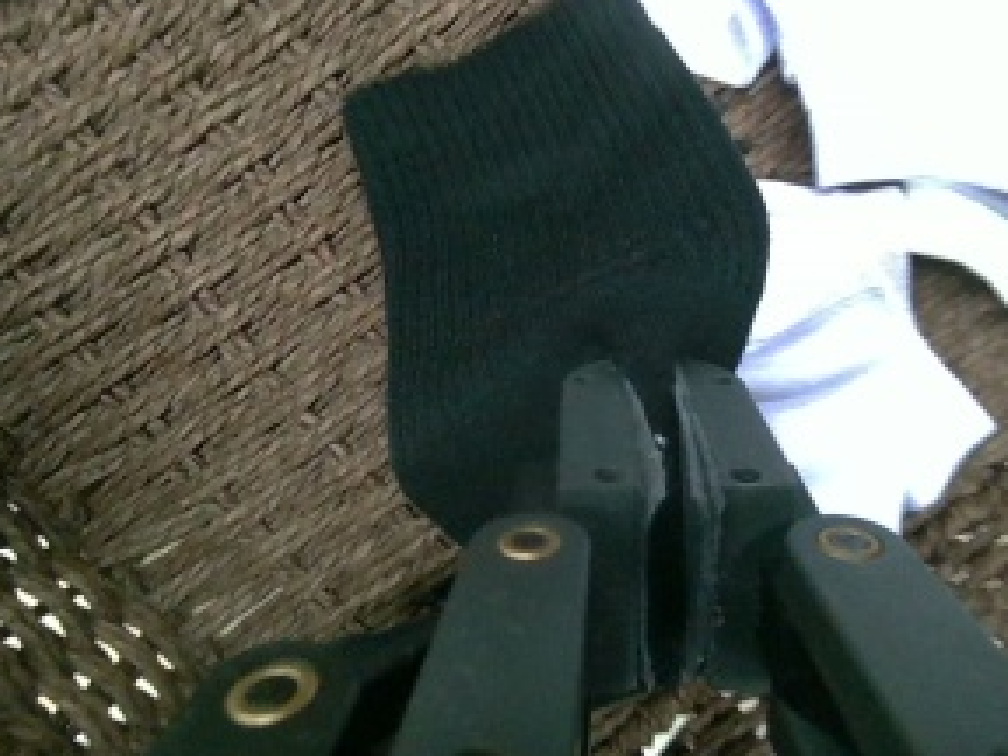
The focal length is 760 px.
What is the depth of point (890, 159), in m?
0.173
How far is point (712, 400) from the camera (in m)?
0.105
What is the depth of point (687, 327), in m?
0.147
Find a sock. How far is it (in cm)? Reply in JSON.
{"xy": [565, 204], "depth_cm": 16.4}
